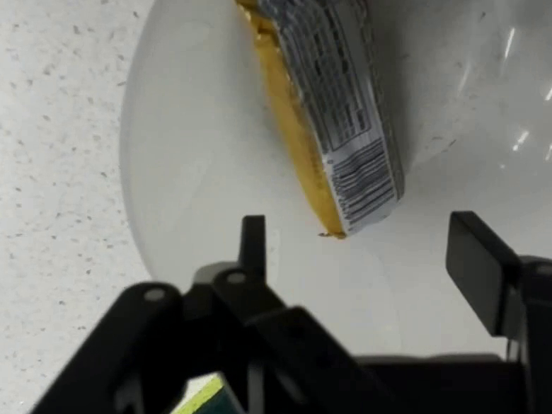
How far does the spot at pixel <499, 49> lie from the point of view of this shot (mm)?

224 millimeters

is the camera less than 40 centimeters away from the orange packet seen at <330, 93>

Yes

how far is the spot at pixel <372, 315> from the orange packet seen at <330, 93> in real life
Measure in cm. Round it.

16 centimeters

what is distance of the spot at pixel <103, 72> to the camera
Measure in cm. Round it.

21 centimeters

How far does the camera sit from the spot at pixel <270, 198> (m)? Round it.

0.25 meters

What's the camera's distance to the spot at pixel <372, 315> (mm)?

301 millimeters

